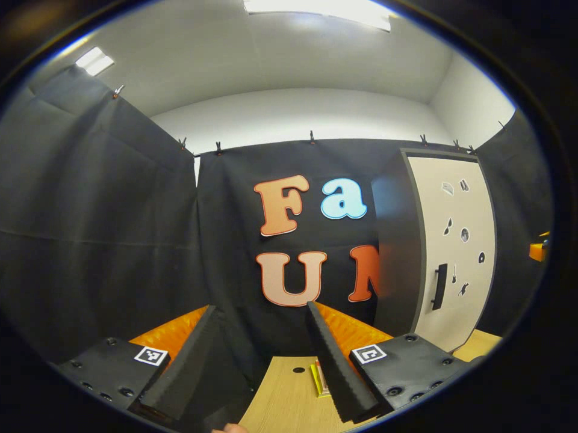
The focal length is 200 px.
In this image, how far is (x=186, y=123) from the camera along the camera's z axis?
1875 millimetres

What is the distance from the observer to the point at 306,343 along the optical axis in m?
0.821

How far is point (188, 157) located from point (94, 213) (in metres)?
0.727

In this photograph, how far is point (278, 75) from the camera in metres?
1.696

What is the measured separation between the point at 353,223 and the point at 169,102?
2.851 metres

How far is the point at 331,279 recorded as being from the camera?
2.831ft

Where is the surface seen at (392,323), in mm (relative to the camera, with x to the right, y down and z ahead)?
(384, 415, 507)

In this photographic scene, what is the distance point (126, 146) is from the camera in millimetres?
437

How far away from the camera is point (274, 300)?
885mm

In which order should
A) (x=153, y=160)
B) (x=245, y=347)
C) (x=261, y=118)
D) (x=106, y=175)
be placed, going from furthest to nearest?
(x=261, y=118), (x=245, y=347), (x=153, y=160), (x=106, y=175)

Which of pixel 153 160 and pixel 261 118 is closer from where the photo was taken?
pixel 153 160

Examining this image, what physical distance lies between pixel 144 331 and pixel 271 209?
839mm

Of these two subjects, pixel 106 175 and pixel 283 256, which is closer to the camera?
pixel 106 175

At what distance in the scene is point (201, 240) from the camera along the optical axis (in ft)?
2.967

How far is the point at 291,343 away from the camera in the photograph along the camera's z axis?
83.2cm

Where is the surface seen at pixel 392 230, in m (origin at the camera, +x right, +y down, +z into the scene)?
(0.367, 0.052, 0.606)

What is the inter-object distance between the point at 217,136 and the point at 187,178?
115.4cm

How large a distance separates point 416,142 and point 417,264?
112.6 cm

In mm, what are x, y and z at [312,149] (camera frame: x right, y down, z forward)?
(146, -446, 1068)

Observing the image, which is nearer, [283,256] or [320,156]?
[283,256]

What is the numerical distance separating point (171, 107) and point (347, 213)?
284.7cm

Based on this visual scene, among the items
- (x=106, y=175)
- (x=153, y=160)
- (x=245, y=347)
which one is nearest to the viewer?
(x=106, y=175)

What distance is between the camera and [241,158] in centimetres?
108.8
